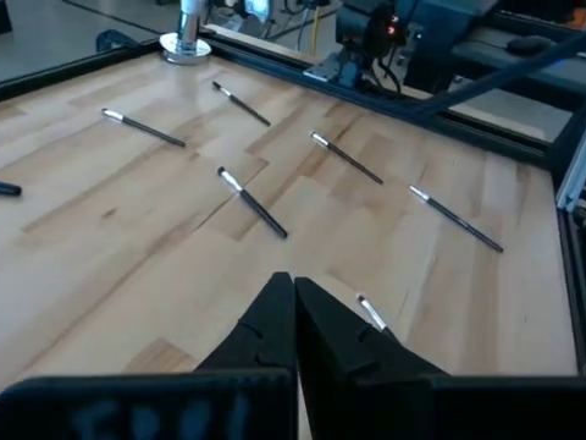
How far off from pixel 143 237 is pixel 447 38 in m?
0.861

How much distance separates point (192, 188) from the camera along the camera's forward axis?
0.445 metres

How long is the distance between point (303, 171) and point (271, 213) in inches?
4.03

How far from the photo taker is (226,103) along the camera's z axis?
0.629m

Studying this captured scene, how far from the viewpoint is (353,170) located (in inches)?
21.49

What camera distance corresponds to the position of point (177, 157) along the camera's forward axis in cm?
48.7

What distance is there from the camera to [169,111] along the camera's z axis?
1.878 feet

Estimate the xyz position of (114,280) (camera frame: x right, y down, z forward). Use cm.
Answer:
(-15.3, 5.2, 32.6)

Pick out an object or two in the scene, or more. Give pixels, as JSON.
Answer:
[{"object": "clear stand", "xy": [187, 31]}]

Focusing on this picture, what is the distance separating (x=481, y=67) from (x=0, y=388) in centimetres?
102.0

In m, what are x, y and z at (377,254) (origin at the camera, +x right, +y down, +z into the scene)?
(0.088, 0.036, 0.422)

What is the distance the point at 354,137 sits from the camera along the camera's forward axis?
0.621m

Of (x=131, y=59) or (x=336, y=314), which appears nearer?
(x=336, y=314)

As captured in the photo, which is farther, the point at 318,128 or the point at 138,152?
the point at 318,128

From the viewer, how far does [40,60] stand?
8.428 ft

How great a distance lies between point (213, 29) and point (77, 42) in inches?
107.84

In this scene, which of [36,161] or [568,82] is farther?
[568,82]

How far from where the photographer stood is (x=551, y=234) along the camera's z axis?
1.703 feet
